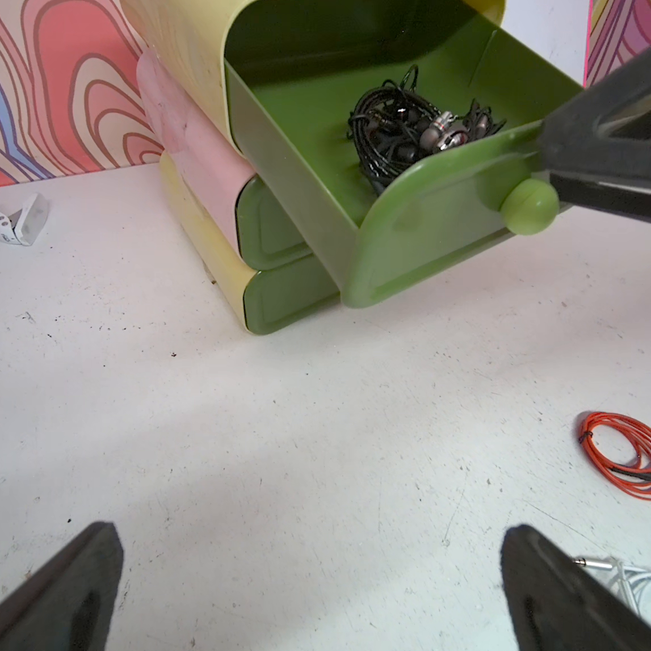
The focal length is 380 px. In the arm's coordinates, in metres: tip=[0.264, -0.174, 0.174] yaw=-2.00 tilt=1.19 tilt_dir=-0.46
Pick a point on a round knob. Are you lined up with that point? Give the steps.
Round knob: pixel (532, 206)
Where the gripper would land if it went straight down: (296, 626)
Gap right in the picture ≈ 0.088 m
Gap up in the picture ≈ 0.118 m
Picture right, in the arm's axes = (cos(yaw), sin(yaw)) = (cos(-2.00), sin(-2.00)) = (-0.416, -0.909)
Picture up, in the arm's axes = (-sin(yaw), cos(yaw)) = (0.909, -0.416)
Move = gap right * picture right + gap up * picture up = 0.088 * (-0.416, -0.909) + 0.118 * (0.909, -0.416) = (0.071, -0.129) m
Target = tip + move = (0.264, -0.174) + (0.071, -0.129) = (0.335, -0.303) m
Length of the move = sqrt(0.071^2 + (-0.129)^2) = 0.147 m
Lined up (within 0.02 m)? 0.147 >= 0.02, so no
